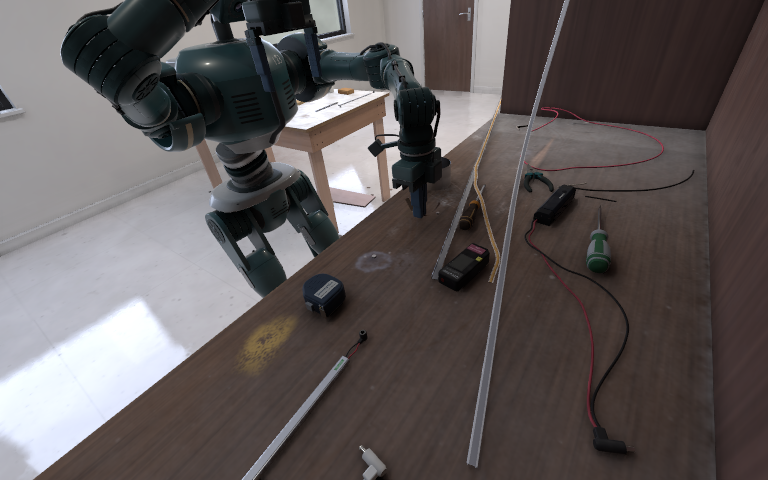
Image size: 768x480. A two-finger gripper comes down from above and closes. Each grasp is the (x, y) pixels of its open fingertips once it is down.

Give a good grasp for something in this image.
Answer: [[579, 251], [614, 258]]

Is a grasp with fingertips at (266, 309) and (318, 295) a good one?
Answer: No

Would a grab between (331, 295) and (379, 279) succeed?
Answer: No

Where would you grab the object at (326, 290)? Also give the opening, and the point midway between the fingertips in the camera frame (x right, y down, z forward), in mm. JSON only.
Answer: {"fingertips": [[300, 306], [350, 290]], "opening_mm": 86, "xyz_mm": [-96, 97, 565]}

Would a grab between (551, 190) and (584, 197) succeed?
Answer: No

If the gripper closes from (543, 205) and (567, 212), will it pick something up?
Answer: Yes

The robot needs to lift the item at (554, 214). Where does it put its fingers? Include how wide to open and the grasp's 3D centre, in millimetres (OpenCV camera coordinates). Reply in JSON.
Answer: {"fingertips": [[542, 201], [573, 210]], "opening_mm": 65, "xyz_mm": [367, -72, 723]}

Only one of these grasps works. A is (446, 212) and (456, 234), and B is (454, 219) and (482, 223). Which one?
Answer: B

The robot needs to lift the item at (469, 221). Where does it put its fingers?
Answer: [[453, 216], [486, 222]]

